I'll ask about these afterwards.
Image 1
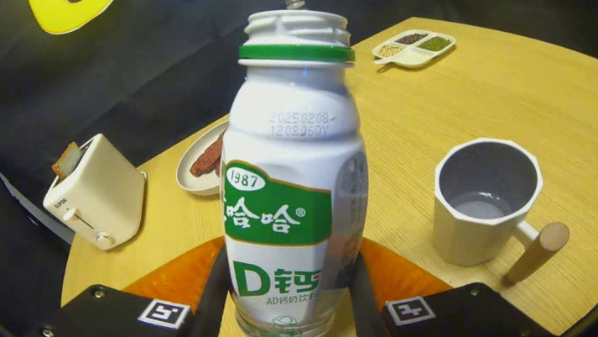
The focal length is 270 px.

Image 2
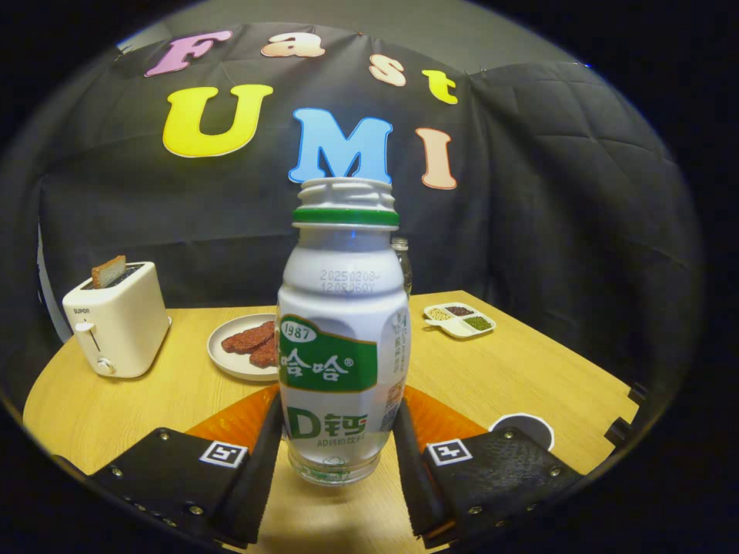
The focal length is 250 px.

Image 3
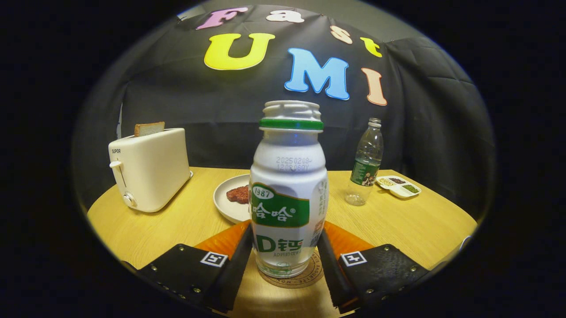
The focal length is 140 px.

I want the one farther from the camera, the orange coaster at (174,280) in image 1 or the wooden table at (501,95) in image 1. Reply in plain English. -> The wooden table is the farther one.
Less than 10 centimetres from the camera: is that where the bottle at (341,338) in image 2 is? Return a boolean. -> true
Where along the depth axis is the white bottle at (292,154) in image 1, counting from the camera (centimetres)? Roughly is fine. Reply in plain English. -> Roughly 8 centimetres.
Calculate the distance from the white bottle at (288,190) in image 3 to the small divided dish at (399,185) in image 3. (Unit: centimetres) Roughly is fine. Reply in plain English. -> 48 centimetres
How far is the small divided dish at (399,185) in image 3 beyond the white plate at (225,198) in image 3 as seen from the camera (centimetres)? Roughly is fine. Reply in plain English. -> 9 centimetres farther.
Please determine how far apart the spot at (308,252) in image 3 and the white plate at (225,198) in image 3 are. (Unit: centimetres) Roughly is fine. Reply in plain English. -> Just about 23 centimetres.
